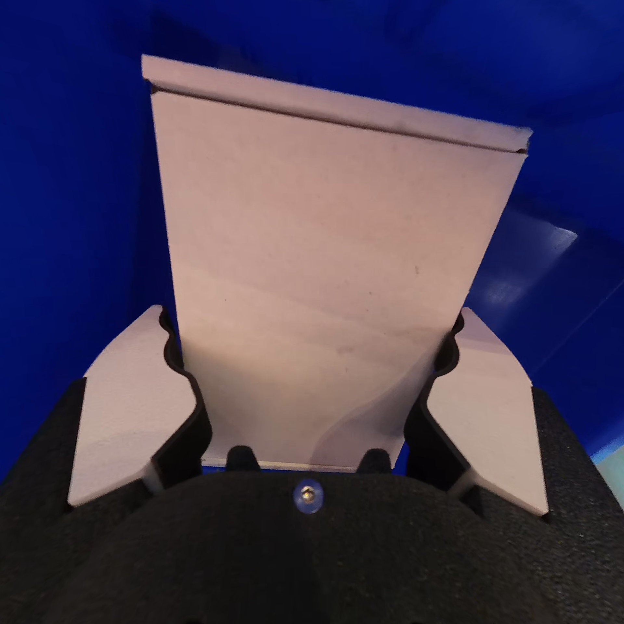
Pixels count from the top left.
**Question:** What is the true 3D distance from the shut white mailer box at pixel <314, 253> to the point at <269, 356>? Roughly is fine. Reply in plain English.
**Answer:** Around 2 in, point to point.

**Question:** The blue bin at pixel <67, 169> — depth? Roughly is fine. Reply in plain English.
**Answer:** I'd say 3 in.

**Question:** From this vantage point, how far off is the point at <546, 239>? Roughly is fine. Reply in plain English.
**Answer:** The point at <546, 239> sits about 6 in away.

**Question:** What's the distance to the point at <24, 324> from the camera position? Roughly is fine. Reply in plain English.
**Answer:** I'd estimate 4 in.

